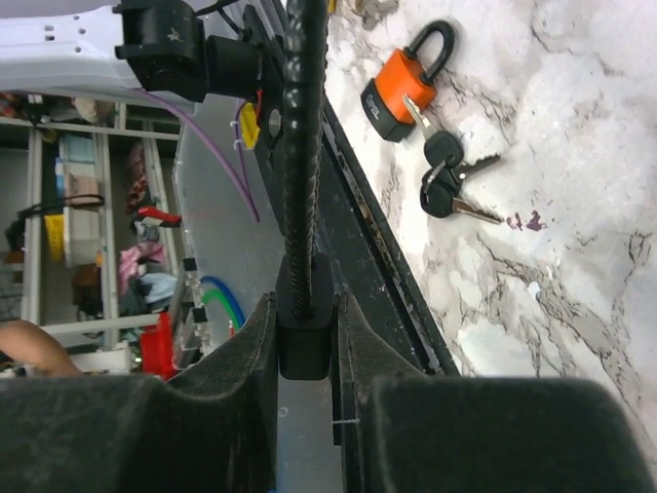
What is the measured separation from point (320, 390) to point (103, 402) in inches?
15.22

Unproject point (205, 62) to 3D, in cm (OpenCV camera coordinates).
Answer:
(-13.6, -20.1, 43.0)

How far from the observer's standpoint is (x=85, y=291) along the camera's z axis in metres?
2.074

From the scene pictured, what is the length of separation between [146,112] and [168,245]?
3.112ft

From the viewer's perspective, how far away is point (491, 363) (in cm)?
22.7

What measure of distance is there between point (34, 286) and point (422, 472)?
2.290 meters

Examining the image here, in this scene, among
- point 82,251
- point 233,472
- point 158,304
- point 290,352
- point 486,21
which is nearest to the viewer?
point 233,472

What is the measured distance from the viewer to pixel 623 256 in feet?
0.547

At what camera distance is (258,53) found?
45.7cm

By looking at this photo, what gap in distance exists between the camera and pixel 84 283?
82.25 inches

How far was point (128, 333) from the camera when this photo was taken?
6.191 ft

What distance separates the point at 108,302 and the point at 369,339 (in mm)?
2189

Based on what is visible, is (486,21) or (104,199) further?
(104,199)

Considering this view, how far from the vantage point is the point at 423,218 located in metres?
0.267

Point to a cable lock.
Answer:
(305, 344)

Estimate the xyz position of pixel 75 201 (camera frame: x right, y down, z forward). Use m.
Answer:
(-1.358, -0.252, 2.111)

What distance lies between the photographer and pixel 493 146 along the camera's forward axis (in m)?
0.218

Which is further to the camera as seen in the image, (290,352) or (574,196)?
(574,196)
